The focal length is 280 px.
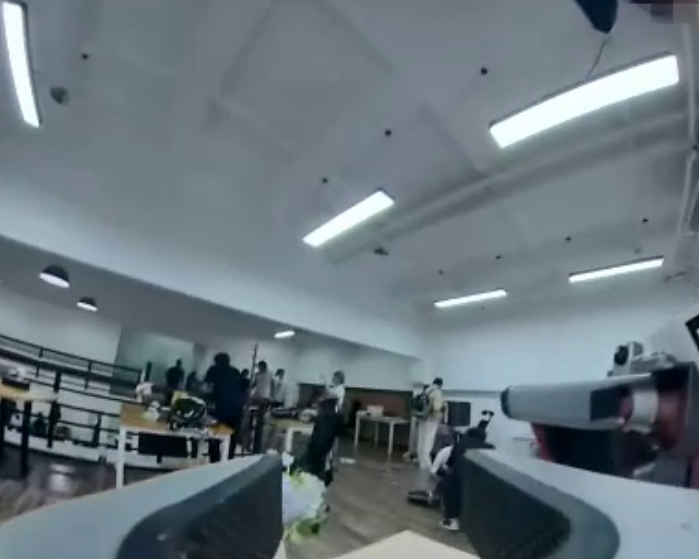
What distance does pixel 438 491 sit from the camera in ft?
8.886

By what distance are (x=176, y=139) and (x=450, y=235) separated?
3867 mm

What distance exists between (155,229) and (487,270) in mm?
5004

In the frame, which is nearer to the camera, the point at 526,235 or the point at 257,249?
the point at 526,235

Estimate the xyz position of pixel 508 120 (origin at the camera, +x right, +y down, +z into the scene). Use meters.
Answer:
(0.968, -1.032, 1.516)

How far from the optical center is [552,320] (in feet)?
14.276

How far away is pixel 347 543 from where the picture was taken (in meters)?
1.750

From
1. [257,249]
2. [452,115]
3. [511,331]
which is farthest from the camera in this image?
[511,331]

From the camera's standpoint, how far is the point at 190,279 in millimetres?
3408

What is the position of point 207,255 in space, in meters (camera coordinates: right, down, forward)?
(-1.926, -0.359, 3.632)

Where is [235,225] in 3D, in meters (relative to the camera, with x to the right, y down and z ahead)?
(-1.666, -0.804, 3.978)

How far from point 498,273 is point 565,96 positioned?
11.940 feet

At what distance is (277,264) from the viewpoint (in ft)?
14.150

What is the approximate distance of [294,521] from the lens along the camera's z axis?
299 millimetres

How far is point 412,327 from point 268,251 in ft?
11.727

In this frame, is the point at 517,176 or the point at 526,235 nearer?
the point at 517,176

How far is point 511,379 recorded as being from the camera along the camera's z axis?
460.6 centimetres

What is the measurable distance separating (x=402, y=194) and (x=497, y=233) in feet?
4.798

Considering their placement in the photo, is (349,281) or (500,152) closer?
(500,152)

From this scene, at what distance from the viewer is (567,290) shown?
13.716 feet

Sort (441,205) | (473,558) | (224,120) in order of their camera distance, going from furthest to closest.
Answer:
(441,205) > (224,120) > (473,558)

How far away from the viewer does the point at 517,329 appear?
15.776 ft

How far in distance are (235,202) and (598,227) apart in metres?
5.105
